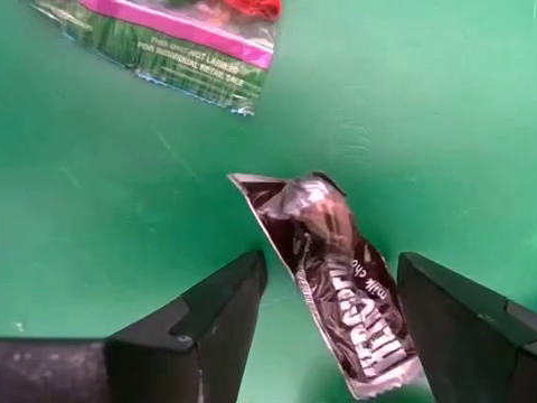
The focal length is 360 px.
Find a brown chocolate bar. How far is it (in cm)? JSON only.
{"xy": [331, 273], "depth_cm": 10.1}
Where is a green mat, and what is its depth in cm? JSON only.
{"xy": [461, 123], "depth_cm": 10.9}
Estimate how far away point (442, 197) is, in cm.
11.4
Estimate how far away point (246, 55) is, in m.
0.09
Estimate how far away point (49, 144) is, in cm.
9.5
